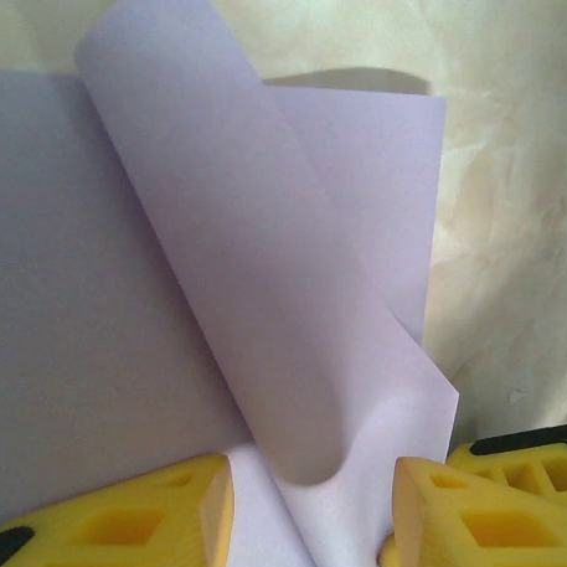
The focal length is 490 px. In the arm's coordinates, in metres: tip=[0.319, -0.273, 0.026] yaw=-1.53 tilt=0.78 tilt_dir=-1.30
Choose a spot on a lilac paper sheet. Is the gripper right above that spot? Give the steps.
Lilac paper sheet: pixel (269, 248)
Going straight down, the gripper lands at: (298, 471)
Offset right in the picture: about -0.006 m
Offset up in the picture: about 0.044 m
Picture right, in the arm's axes = (cos(yaw), sin(yaw)) = (cos(-1.53), sin(-1.53)) = (0.041, -0.999)
Picture up, in the arm's axes = (-sin(yaw), cos(yaw)) = (0.999, 0.041)
Move = offset right * picture right + offset up * picture up = -0.006 * (0.041, -0.999) + 0.044 * (0.999, 0.041) = (0.044, 0.008) m
New position = tip + move = (0.319, -0.273) + (0.044, 0.008) = (0.363, -0.265) m
Distance to move = sqrt(0.044^2 + 0.008^2) = 0.045 m
Lined up (within 0.02 m)? 0.045 >= 0.02, so no
